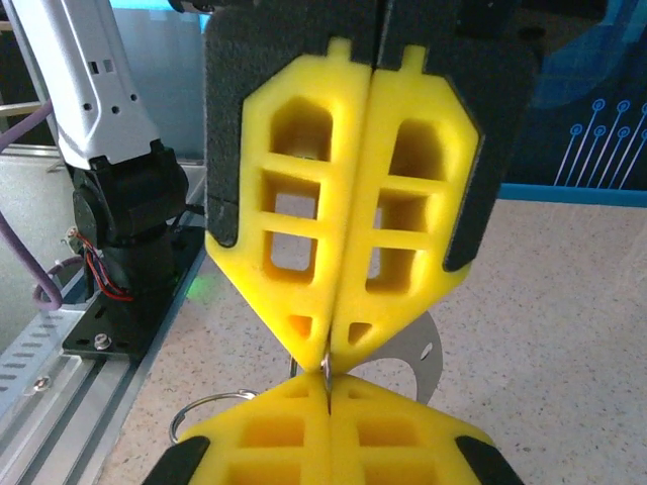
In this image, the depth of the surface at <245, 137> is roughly 7cm.
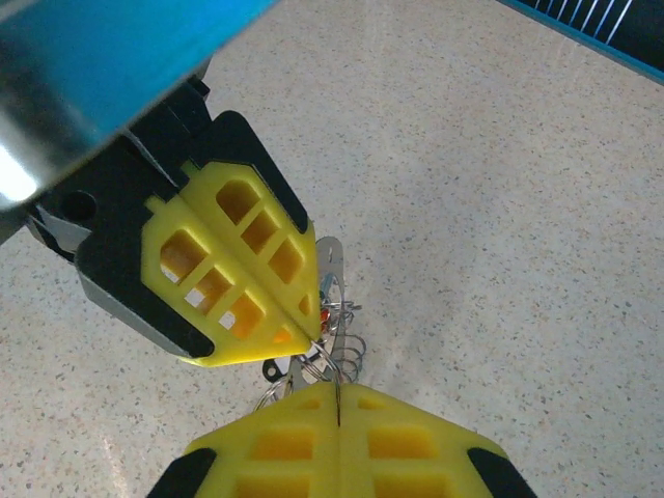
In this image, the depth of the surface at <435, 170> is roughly 39cm.
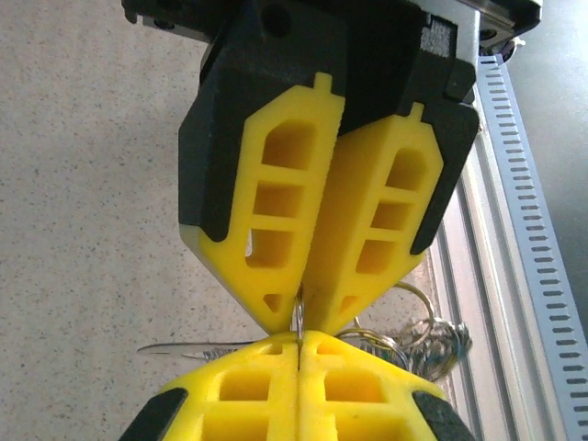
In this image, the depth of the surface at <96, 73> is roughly 44cm.
